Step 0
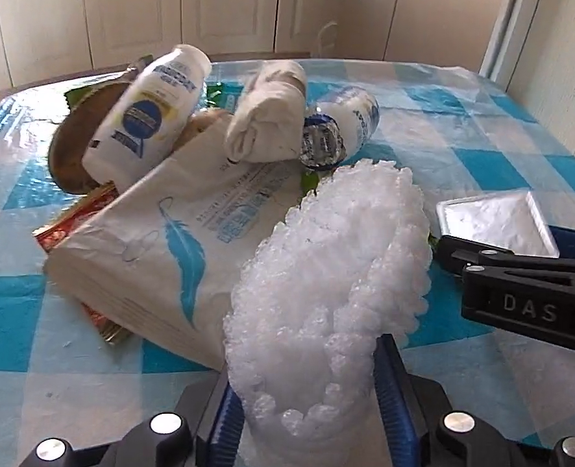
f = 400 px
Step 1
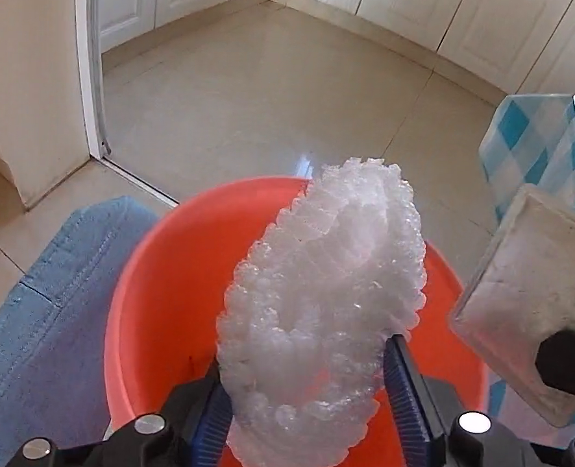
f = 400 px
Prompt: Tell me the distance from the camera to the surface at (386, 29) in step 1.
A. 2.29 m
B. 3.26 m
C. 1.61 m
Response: C.

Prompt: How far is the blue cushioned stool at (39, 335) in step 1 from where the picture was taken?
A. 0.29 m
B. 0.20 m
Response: B.

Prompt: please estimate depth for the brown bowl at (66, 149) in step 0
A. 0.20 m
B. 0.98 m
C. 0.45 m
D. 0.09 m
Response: A.

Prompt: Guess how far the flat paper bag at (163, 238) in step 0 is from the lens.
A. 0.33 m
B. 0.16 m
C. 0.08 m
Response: B.

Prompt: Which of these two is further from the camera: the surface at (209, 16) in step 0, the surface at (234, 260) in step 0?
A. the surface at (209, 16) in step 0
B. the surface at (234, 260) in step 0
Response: A.

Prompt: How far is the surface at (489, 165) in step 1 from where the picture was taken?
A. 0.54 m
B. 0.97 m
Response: A.

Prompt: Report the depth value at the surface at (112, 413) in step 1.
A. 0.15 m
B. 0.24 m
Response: A.

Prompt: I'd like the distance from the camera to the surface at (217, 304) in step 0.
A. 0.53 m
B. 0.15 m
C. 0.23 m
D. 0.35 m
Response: B.

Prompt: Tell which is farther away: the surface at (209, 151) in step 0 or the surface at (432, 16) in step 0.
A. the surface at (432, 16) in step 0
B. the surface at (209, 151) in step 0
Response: A.

